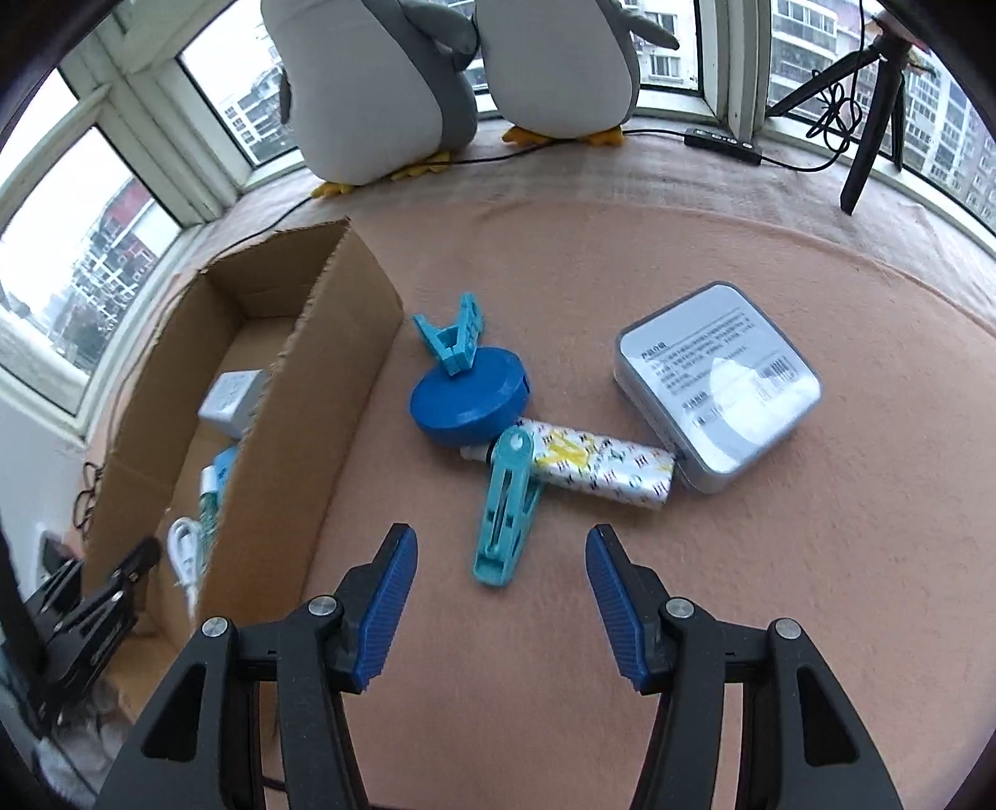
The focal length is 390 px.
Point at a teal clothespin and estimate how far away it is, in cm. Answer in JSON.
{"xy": [508, 505], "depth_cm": 13.0}
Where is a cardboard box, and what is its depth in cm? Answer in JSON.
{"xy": [349, 349], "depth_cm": 15.7}
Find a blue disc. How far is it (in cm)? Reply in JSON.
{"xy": [470, 399], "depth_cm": 14.6}
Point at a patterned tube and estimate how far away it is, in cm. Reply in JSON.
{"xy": [601, 471], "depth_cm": 12.8}
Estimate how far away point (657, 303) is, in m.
0.170
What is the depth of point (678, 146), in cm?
23.0
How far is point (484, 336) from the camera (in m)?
0.184
